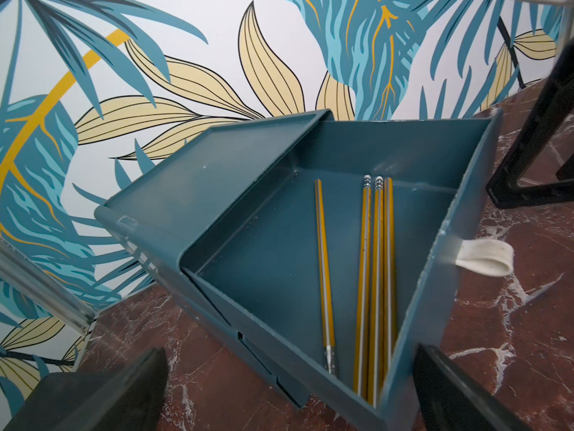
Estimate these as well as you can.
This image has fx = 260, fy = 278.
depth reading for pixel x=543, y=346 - 24 centimeters
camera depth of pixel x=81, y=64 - 39 centimeters
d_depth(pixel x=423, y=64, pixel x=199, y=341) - 12 centimeters
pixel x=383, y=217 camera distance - 22 centimeters
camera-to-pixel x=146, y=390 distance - 8 centimeters
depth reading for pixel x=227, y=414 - 31 centimeters
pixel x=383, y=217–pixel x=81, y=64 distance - 48 centimeters
